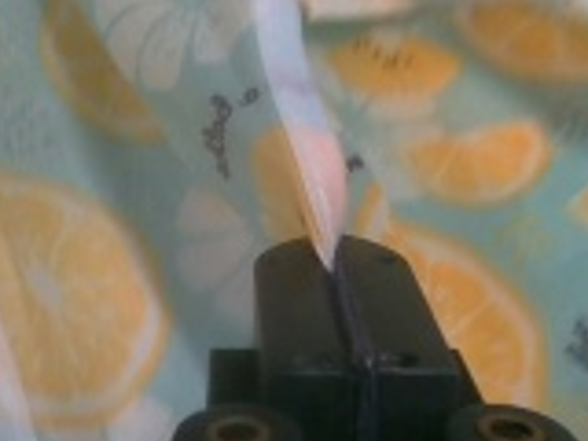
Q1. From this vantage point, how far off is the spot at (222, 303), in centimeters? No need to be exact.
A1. About 16 centimeters from the camera.

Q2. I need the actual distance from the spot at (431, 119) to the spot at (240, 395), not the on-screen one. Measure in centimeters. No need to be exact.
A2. roughly 11 centimeters

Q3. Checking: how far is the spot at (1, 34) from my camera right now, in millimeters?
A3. It's roughly 184 millimeters from the lens.

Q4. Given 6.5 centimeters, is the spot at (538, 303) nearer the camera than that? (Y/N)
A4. N.

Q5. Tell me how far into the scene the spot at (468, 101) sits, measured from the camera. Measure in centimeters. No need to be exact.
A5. The depth is 18 centimeters.

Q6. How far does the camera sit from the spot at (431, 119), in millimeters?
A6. The depth is 178 millimeters.

